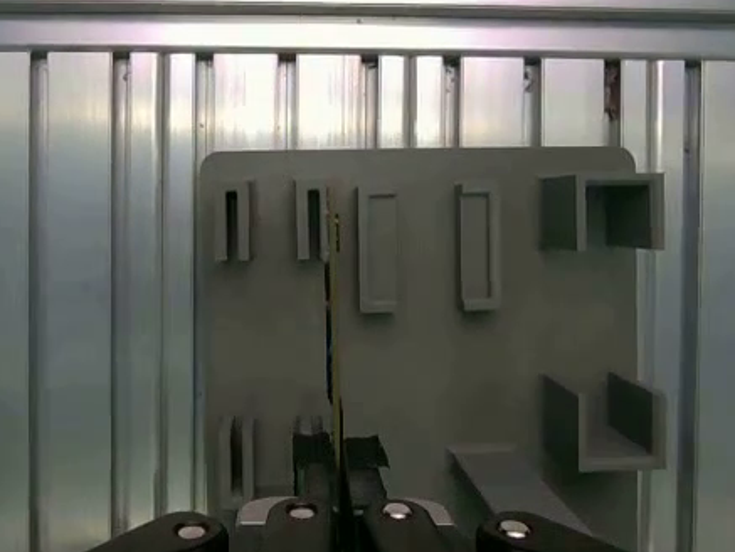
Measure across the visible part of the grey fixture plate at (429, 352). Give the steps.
Actual size ≈ 20.9 cm
Edge pixels: (199, 346), (634, 346)
Apparent size = 634 - 199 = 435 px
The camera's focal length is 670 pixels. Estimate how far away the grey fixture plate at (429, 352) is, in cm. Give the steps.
Distance = focal length × actual size / apparent size = 670 × 20.9 / 435 = 32.2 cm
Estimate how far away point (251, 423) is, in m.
0.303
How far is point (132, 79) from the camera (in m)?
0.322
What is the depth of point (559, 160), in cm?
31.7
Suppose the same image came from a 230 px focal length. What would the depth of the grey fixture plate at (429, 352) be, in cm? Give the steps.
Distance = focal length × actual size / apparent size = 230 × 20.9 / 435 = 11.1 cm
